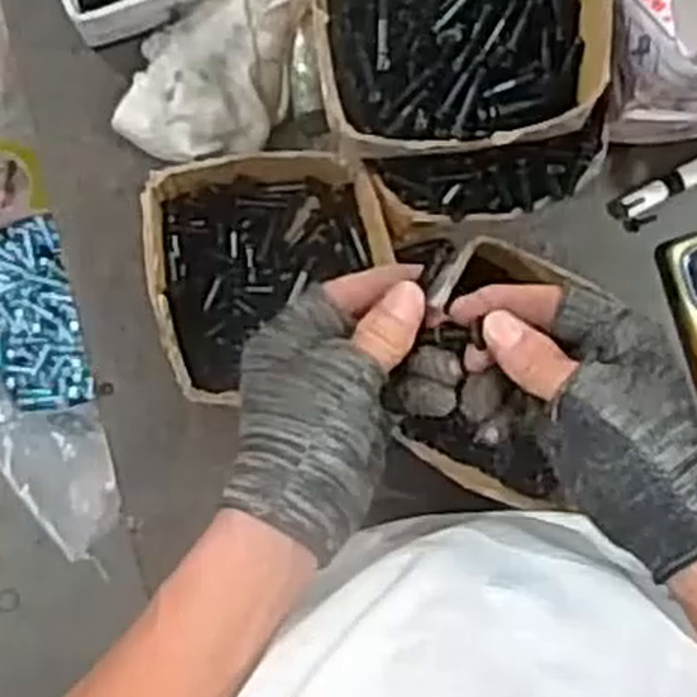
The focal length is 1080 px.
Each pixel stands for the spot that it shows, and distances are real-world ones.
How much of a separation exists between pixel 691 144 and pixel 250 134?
0.290 metres

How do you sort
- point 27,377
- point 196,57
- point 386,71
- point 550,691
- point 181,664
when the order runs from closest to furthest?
1. point 550,691
2. point 181,664
3. point 386,71
4. point 196,57
5. point 27,377

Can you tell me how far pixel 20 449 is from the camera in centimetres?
103.7

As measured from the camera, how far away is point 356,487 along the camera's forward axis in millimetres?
479

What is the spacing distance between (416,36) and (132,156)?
21.8 centimetres

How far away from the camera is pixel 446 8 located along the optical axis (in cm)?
58.3

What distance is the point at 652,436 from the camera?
44.8 cm

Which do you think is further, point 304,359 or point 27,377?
point 27,377

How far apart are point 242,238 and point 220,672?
0.319 metres

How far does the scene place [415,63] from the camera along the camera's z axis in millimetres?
585

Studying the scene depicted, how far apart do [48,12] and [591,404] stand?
1.381 feet

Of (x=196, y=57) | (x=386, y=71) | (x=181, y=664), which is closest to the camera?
(x=181, y=664)

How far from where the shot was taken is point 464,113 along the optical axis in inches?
22.80

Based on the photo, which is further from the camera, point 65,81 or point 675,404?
point 65,81

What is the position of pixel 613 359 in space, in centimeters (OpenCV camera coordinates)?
(11.6, 0.5, 47.2)

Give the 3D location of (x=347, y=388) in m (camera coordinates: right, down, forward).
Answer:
(0.000, 0.017, 0.467)

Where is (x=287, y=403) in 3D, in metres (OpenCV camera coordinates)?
(-0.027, 0.024, 0.477)

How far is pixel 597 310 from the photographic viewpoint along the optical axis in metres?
0.481

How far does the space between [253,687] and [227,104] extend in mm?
370

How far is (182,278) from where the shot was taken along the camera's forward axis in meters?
0.674

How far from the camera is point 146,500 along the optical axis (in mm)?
713

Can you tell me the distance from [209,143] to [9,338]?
0.405 metres
